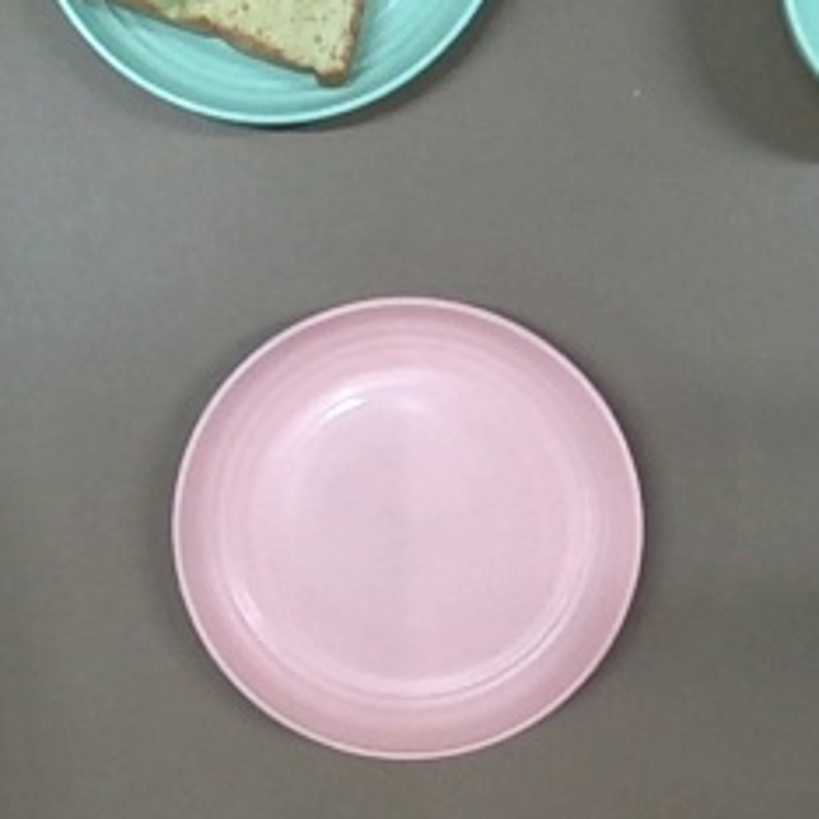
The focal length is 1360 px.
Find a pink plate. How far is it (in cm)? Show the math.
Location: (407, 530)
Opposite edges: (173, 528), (642, 528)
Span in the image = 642 − 173 = 469 px
Actual span ≈ 20.2 cm
Distance from the camera = focal length × actual span / span in the image = 1360 × 20.2 / 469 = 58.6 cm
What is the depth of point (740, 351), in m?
0.578
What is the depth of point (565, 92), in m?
0.563
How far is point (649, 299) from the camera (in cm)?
57.6
